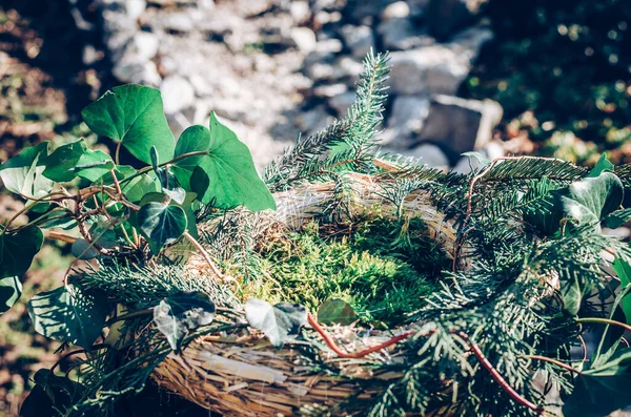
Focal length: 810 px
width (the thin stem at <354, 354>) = 0.4 centimetres
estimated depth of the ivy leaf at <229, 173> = 62.0 centimetres
